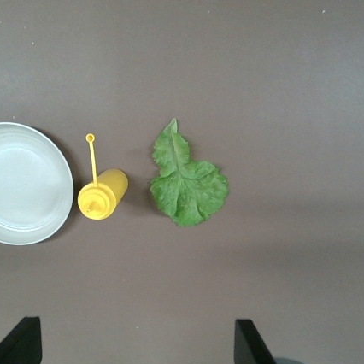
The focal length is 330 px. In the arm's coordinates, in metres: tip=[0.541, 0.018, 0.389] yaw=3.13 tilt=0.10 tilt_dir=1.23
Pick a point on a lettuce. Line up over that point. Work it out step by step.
Lettuce: pixel (184, 181)
Spot straight below the gripper: (160, 195)
Gap right in the image ≈ 0.037 m
Gap up in the image ≈ 0.020 m
Image right, in the arm's axes = (cos(yaw), sin(yaw)) = (cos(3.13), sin(3.13)) = (-1.000, 0.012)
Image up, in the arm's axes = (-sin(yaw), cos(yaw)) = (-0.012, -1.000)
Move = gap right × image right + gap up × image up = 0.037 × (-1.000, 0.012) + 0.020 × (-0.012, -1.000) = (-0.037, -0.020) m
New position = tip + move = (0.541, 0.018) + (-0.037, -0.020) = (0.504, -0.002) m
Length of the move = √((-0.037)² + (-0.020)²) = 0.042 m
Lined up before moving (within 0.02 m)? 0.042 ≥ 0.02, so no
